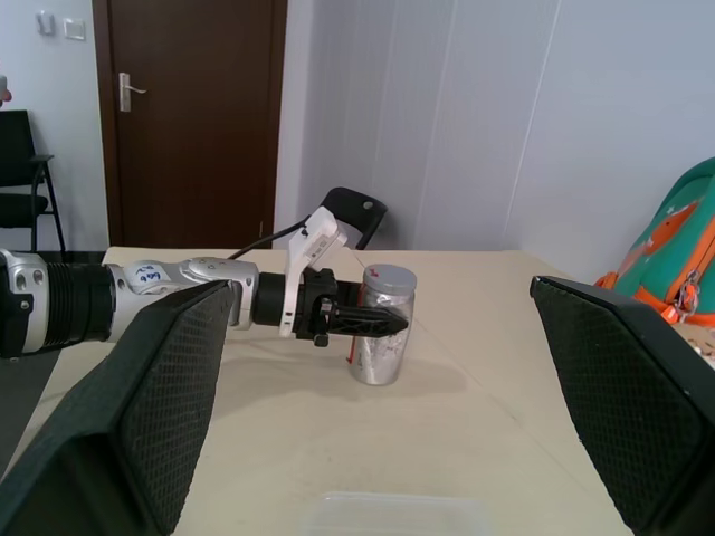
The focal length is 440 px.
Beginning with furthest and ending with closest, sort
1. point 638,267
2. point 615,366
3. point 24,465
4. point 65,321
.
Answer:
1. point 638,267
2. point 65,321
3. point 615,366
4. point 24,465

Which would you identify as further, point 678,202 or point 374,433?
point 678,202

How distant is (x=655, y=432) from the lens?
2.47 inches

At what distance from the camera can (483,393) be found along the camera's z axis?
1.433 feet

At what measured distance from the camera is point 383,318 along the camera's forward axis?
39.2 cm

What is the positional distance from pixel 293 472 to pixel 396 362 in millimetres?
147

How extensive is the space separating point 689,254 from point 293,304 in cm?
49.0

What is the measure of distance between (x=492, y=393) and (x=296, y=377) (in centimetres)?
19.6

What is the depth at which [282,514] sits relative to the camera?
28.2cm

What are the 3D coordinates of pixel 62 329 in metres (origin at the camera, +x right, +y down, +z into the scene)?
(-0.192, 0.043, 0.284)

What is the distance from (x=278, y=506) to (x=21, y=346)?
0.192 m

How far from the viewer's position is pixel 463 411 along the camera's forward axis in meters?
0.405

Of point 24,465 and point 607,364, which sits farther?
point 607,364

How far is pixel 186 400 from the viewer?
7.3cm

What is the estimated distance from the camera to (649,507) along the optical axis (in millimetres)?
64

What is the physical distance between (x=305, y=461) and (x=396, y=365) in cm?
13.3

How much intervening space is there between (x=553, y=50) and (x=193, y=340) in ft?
3.321

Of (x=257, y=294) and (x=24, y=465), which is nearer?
(x=24, y=465)

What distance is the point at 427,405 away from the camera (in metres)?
0.404

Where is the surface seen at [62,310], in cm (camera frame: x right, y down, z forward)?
(-19.0, 3.1, 28.1)

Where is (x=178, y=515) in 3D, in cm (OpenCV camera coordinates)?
(-2.9, 4.1, 7.0)

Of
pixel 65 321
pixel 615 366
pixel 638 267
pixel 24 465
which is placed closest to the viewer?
pixel 24 465

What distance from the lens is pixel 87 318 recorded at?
0.962ft
